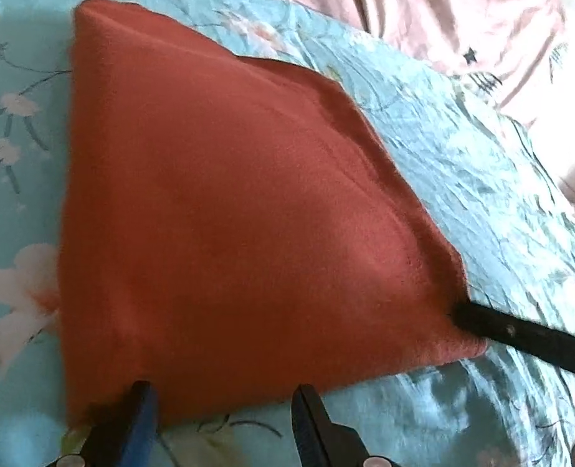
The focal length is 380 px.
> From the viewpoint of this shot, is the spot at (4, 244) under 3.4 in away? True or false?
False
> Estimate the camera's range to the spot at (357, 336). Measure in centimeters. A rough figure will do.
16 cm
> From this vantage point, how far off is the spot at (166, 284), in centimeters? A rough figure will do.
13 cm
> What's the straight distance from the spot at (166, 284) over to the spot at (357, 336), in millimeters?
86 mm
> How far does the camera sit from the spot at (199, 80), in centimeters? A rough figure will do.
22 cm
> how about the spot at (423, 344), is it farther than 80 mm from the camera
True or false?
True
